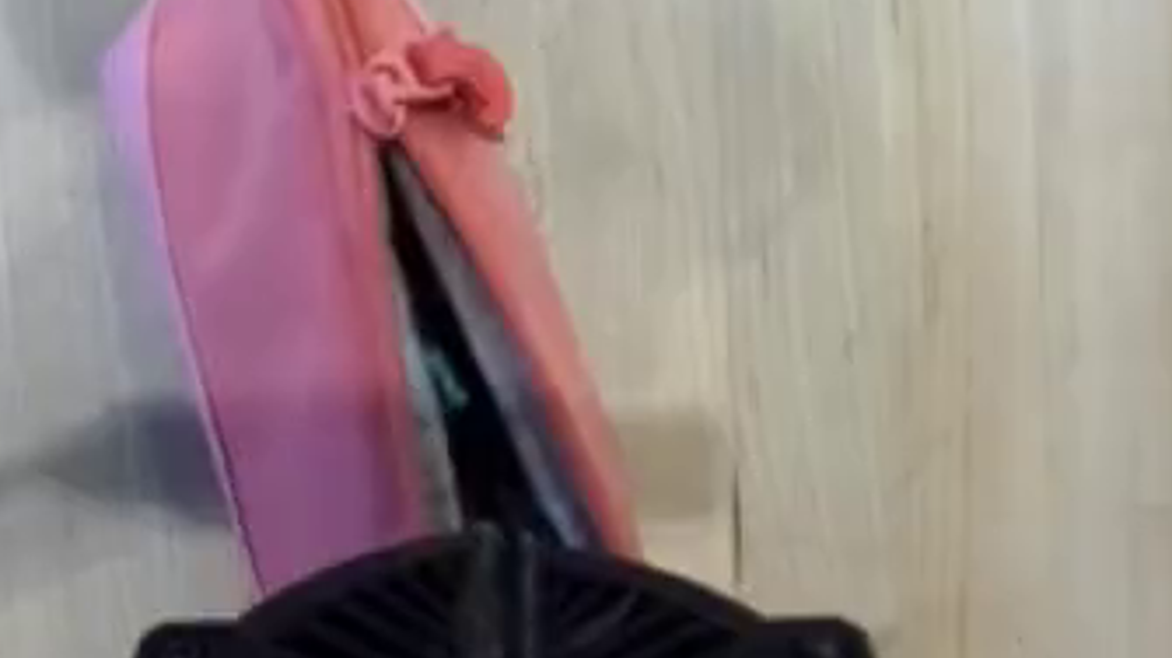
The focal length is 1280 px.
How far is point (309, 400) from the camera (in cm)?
24.4
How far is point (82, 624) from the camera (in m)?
0.322
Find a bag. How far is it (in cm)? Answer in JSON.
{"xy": [309, 113], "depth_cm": 23.2}
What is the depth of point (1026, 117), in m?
0.352
